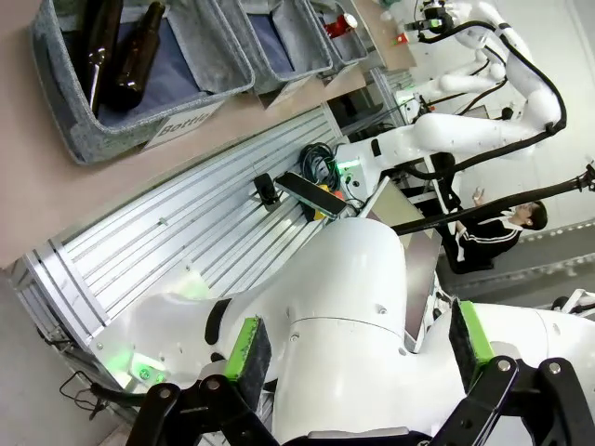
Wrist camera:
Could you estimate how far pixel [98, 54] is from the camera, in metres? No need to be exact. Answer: 0.31
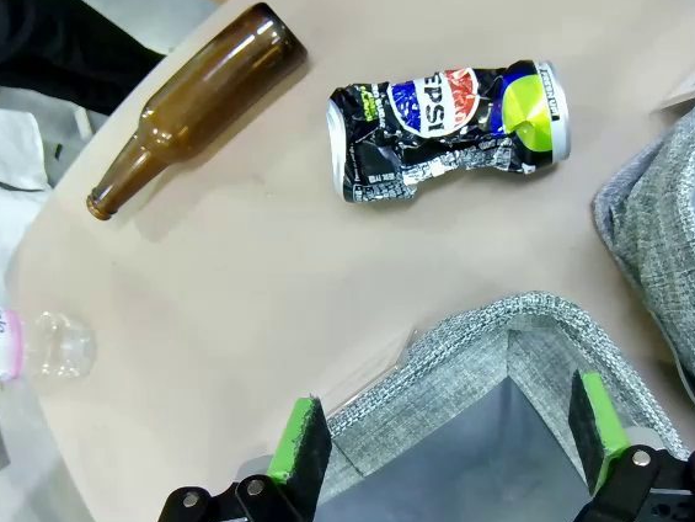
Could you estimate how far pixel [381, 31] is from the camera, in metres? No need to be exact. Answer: 0.28
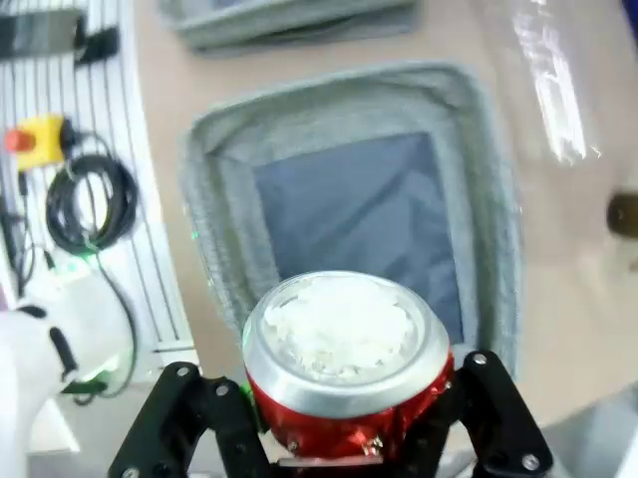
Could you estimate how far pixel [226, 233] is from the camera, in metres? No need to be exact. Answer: 0.31
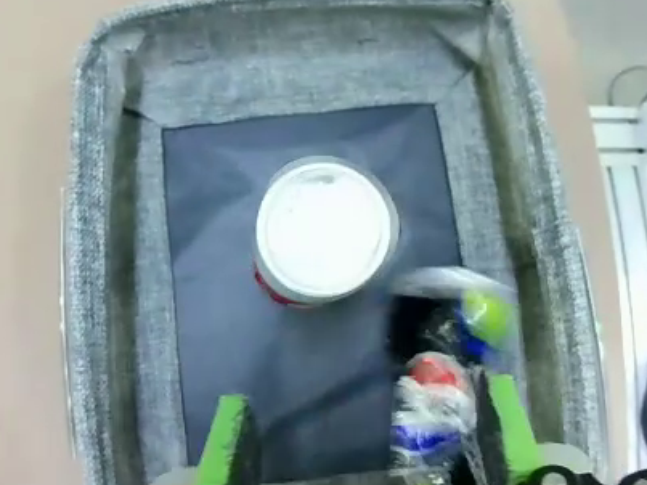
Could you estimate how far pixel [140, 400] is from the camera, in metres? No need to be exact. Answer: 0.29
